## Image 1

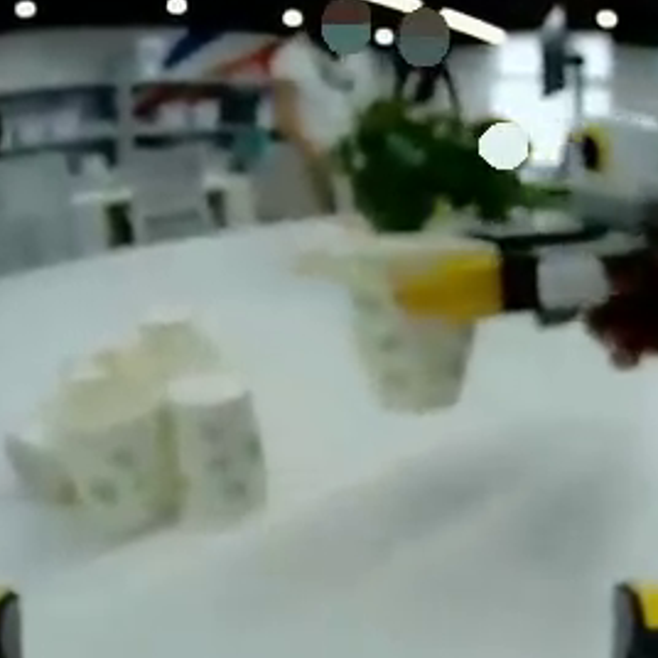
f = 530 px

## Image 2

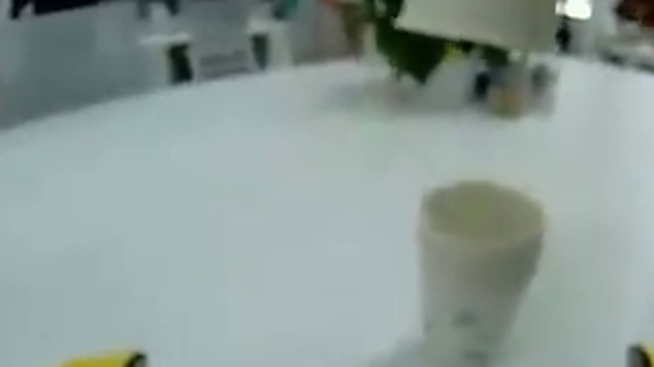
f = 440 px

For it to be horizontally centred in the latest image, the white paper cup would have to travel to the left.
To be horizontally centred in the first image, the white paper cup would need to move right.
